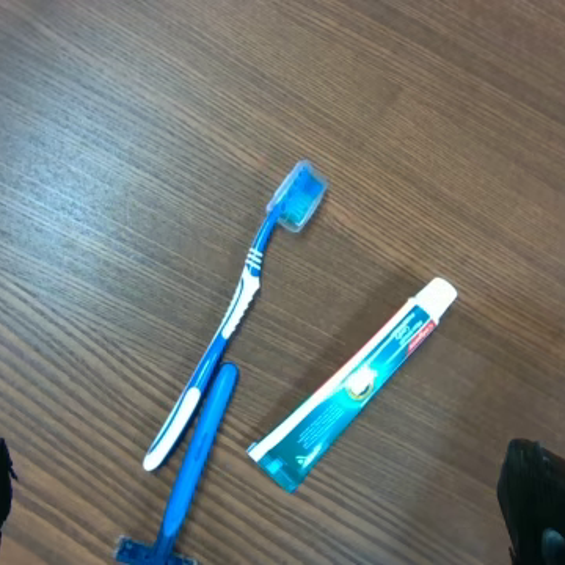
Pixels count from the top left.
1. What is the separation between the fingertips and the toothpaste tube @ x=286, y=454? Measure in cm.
18.8 cm
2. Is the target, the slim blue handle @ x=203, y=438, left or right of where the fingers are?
left
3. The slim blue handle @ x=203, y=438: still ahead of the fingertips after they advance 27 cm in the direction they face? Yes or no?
no
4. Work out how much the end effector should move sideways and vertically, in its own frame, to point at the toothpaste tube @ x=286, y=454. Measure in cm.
right: 1.6 cm; down: 13.0 cm
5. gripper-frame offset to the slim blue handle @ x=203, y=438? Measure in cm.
left: 2.8 cm; down: 11.6 cm; forward: 13.1 cm
